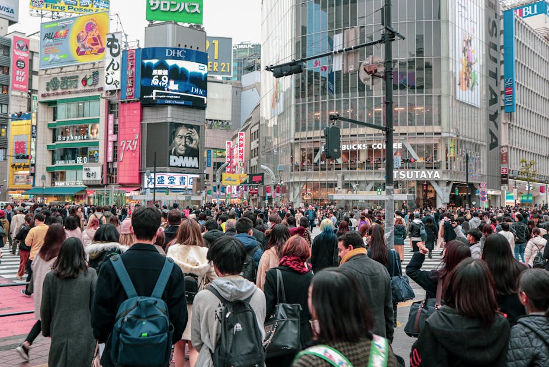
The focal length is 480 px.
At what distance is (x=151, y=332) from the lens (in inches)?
134

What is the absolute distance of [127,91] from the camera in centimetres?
6960

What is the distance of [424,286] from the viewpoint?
4.93 metres

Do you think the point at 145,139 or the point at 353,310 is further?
the point at 145,139

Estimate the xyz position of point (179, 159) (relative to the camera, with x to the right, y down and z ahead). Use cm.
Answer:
(-1381, -343, 6998)

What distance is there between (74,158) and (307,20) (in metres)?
41.1

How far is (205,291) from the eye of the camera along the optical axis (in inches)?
155

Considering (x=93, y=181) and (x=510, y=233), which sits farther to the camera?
(x=93, y=181)

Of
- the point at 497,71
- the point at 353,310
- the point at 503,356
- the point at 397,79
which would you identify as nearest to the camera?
the point at 353,310

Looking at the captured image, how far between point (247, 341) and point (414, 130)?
5363cm

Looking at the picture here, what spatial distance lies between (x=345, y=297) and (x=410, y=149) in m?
53.2

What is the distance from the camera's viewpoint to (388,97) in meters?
12.9

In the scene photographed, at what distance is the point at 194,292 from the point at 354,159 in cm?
5141

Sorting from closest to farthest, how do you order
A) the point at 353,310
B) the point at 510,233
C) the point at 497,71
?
the point at 353,310
the point at 510,233
the point at 497,71

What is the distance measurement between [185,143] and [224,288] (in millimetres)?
68561

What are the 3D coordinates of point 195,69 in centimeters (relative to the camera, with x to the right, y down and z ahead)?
(-1142, -1656, 7006)

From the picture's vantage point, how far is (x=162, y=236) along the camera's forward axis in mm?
7550

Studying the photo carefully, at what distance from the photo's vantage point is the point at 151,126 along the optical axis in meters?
69.9

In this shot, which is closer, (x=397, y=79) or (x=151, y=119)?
(x=397, y=79)

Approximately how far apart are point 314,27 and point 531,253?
5129 centimetres

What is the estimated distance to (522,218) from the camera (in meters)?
15.6

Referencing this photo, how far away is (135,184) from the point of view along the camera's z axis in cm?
7015

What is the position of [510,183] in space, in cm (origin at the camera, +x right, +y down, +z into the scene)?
(3578, 0, 7325)
